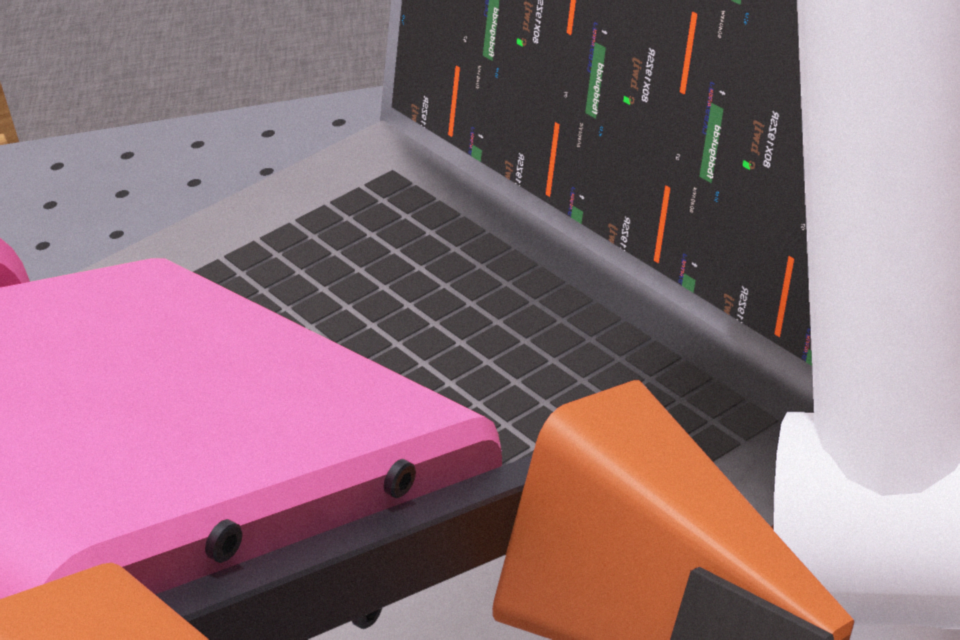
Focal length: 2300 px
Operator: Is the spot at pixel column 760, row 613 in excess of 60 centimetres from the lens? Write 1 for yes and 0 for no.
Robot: 0
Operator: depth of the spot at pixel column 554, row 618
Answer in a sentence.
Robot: The spot at pixel column 554, row 618 sits about 30.6 centimetres away.
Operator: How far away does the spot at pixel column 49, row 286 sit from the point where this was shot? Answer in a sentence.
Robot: The camera is 31.3 centimetres from the spot at pixel column 49, row 286.
